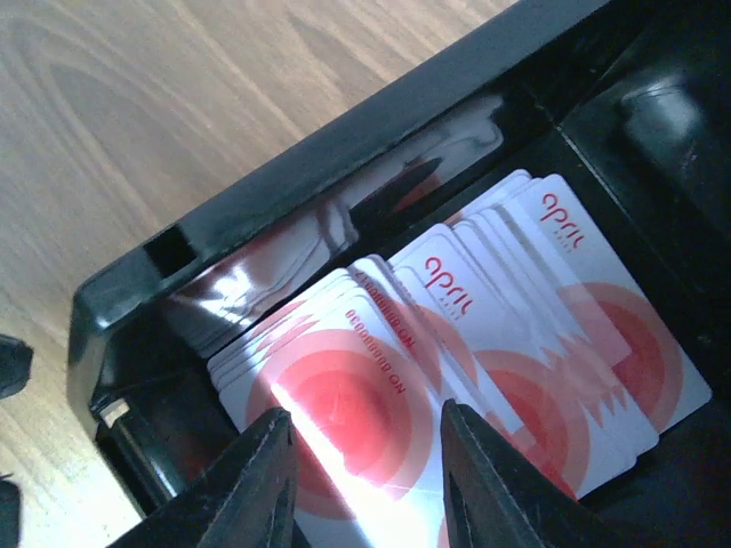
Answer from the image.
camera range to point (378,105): 3.1 in
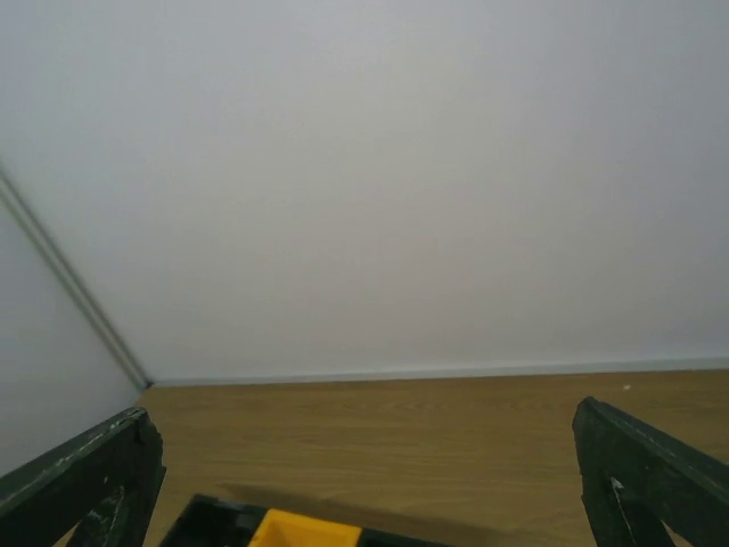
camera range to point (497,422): 23.7 in
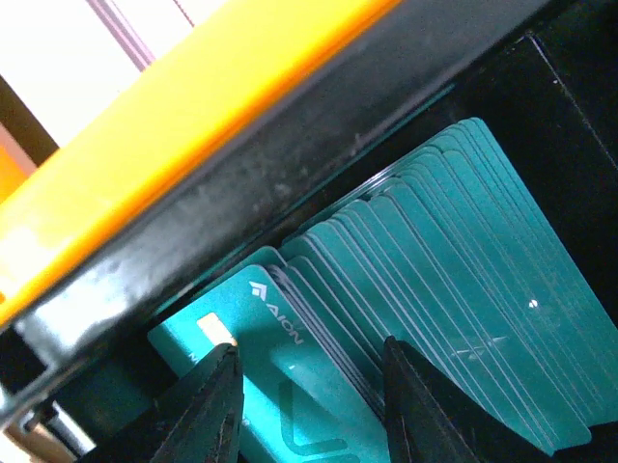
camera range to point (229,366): 3.3 in
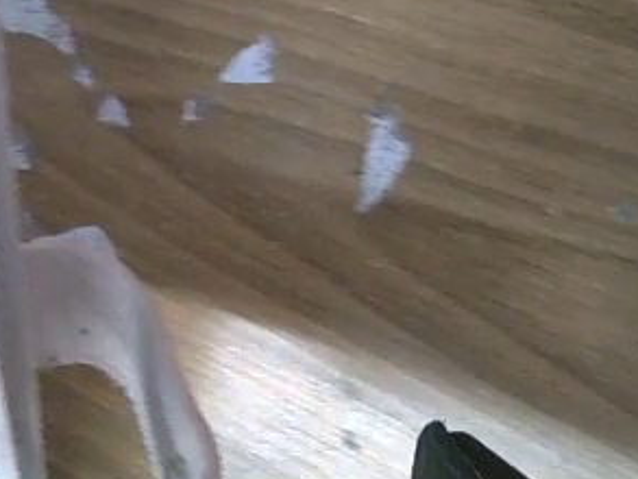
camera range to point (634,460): 4.9 in
